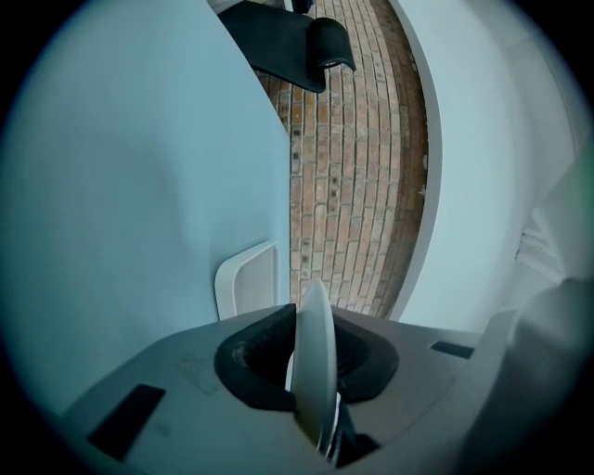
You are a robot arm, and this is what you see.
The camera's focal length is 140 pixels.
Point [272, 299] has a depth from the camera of 37.3 cm.
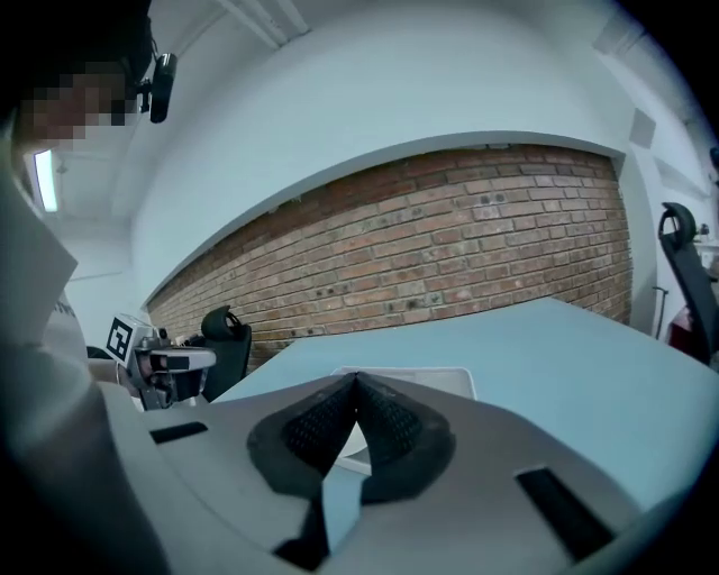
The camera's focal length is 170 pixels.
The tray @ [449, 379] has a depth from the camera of 29.3 cm.
